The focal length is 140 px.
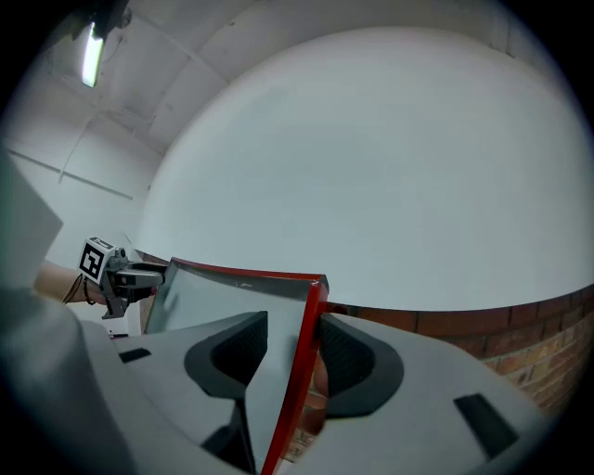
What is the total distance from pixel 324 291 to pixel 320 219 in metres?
0.09

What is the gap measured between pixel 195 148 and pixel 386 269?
0.87 metres

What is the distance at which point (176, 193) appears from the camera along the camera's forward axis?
48.9 cm

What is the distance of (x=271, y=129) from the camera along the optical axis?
26.0cm

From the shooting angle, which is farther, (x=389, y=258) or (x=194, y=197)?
(x=194, y=197)

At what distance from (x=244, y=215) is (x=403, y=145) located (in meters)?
0.26

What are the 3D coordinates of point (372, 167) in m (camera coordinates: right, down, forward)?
(0.092, -0.087, 0.147)

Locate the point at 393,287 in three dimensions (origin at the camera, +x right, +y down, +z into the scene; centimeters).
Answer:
(9.2, 4.6, 11.4)

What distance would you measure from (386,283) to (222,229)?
0.27m

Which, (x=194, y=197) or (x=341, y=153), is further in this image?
(x=194, y=197)

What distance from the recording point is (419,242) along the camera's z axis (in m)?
0.11

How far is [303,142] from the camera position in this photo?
0.674ft

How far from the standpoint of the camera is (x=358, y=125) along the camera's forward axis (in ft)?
0.55

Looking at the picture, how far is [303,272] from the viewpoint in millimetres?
159

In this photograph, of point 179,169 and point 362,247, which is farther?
point 179,169

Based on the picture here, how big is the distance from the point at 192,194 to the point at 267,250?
1.253 ft

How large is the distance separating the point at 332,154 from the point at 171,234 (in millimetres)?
564

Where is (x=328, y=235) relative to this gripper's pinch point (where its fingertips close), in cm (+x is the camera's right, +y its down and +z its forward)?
(4.2, -5.7, 4.9)

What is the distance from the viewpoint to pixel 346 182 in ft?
0.52

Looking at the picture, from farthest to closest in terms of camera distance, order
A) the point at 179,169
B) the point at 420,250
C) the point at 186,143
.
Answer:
the point at 186,143, the point at 179,169, the point at 420,250

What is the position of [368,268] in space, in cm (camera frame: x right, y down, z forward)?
(7.1, 2.9, 12.9)

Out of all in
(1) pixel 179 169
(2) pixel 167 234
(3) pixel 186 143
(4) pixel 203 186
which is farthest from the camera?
(3) pixel 186 143

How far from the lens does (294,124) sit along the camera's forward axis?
0.750ft

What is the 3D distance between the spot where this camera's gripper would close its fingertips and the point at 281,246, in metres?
0.09

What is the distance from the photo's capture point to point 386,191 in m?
0.14

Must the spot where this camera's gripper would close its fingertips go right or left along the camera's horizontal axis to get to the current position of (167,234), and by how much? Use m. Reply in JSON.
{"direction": "left", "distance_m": 0.496}
